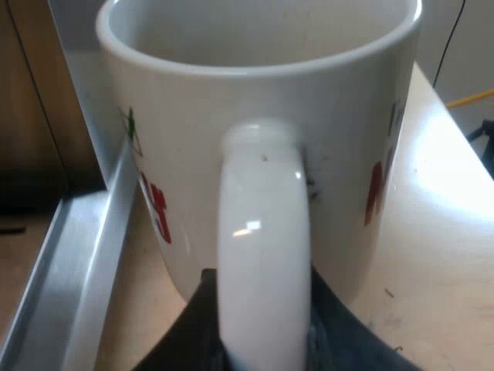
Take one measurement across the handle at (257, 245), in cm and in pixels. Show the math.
Actual size: about 1.7 cm
Edges: (217, 245), (309, 245)
Apparent size = 309 - 217 = 92 px
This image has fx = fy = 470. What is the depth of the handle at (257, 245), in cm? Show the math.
Distance = focal length * actual size / apparent size = 470 * 1.7 / 92 = 8.7 cm
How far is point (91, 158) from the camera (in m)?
0.26
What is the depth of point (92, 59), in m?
0.25
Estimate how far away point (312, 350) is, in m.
0.08
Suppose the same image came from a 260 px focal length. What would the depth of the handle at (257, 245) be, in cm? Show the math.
Distance = focal length * actual size / apparent size = 260 * 1.7 / 92 = 4.8 cm
